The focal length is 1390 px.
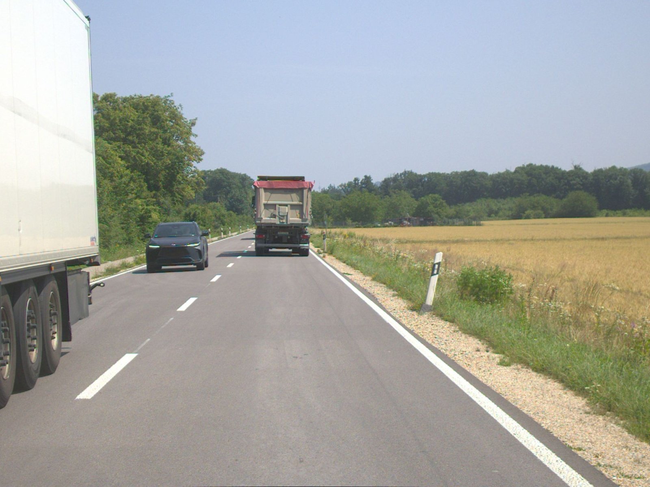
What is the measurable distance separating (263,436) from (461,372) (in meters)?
4.64

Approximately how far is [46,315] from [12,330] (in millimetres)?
1704

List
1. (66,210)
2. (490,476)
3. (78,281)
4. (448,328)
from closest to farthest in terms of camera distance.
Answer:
(490,476), (66,210), (78,281), (448,328)

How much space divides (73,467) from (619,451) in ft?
12.3

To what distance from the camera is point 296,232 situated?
62071 mm

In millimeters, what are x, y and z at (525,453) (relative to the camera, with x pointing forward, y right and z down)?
(9289, 1334, 1390)

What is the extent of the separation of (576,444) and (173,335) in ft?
31.0

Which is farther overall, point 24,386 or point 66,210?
point 66,210

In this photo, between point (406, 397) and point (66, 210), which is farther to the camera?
point (66, 210)

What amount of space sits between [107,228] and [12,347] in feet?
18.6

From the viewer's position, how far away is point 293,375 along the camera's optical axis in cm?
1390

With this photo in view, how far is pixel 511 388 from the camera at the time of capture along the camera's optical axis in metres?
13.2

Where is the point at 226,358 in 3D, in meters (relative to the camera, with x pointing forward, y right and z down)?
(15.59, -1.11, 1.28)

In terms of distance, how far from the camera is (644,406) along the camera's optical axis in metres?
11.5

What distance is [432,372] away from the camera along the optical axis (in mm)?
14182

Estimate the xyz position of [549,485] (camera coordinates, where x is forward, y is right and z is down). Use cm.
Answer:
(830, 133, 143)

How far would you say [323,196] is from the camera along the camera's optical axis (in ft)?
203

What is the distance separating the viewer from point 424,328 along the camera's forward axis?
2072cm

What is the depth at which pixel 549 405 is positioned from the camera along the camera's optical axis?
39.6ft

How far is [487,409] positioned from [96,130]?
672cm

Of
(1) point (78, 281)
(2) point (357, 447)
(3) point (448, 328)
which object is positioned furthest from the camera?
(3) point (448, 328)

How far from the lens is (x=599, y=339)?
17531mm

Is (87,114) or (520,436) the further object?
(87,114)
